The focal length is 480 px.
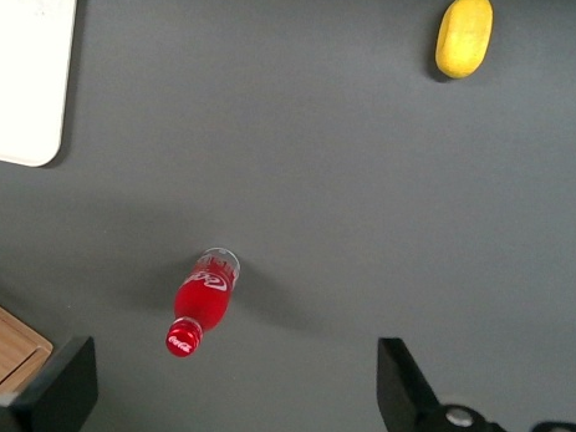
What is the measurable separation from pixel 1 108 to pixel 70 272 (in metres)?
0.217

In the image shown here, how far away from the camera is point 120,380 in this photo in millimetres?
635

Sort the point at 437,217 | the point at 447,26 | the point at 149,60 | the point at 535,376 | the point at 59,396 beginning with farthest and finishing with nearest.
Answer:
the point at 535,376 → the point at 437,217 → the point at 149,60 → the point at 447,26 → the point at 59,396

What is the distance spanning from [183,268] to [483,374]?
400 millimetres

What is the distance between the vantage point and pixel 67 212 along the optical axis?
579mm

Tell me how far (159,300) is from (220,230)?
12.2 centimetres

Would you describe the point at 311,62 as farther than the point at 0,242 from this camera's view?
No

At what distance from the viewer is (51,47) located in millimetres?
531

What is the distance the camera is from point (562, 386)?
0.635m

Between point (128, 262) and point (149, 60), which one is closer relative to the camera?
point (149, 60)

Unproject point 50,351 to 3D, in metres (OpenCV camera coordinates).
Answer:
(-0.307, 0.175, 0.610)

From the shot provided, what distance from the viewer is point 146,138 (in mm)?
558

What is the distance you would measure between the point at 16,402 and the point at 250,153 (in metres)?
0.469

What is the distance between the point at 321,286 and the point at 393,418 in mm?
480

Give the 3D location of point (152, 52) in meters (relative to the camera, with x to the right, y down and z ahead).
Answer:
(-0.157, -0.188, 0.534)

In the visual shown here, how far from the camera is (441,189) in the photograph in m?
0.573

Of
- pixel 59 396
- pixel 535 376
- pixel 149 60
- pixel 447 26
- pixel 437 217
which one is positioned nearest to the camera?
pixel 59 396

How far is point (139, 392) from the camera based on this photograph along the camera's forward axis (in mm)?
639

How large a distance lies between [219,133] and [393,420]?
0.469 metres

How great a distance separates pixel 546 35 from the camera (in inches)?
20.96

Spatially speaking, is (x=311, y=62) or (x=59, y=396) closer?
(x=59, y=396)

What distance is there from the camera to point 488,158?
22.21 inches

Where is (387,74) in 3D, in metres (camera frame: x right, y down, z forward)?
(0.112, -0.161, 0.541)
